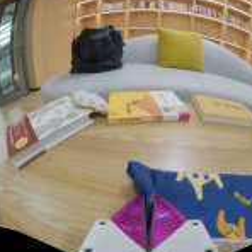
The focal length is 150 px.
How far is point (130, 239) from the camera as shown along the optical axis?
0.240 feet

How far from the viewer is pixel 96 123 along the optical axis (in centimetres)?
35.5

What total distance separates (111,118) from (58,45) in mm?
2537

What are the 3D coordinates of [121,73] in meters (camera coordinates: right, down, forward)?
(-0.035, -0.333, 0.919)

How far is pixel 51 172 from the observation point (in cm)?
23.4

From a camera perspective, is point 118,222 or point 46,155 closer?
point 118,222

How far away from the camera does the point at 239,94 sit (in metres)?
0.717

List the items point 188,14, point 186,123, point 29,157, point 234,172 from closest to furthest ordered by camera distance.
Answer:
1. point 234,172
2. point 29,157
3. point 186,123
4. point 188,14

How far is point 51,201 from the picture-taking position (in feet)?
0.613

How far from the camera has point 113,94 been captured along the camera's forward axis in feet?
1.492

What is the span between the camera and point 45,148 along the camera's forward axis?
0.276 m

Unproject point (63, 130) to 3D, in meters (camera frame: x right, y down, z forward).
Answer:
(-0.133, 0.007, 0.298)

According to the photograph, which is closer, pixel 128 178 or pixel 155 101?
pixel 128 178

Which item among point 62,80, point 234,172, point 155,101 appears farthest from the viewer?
point 62,80

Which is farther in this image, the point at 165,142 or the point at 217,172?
the point at 165,142

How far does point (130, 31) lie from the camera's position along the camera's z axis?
2357 millimetres

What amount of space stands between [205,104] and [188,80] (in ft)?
1.730

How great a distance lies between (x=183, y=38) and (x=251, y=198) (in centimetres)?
124.2

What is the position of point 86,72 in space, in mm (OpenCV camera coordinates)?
(-282, -366, 948)

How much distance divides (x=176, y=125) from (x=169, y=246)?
304 millimetres

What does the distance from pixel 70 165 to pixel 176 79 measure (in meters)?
0.808

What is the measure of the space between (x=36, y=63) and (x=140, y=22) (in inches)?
74.49

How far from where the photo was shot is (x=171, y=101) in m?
0.407
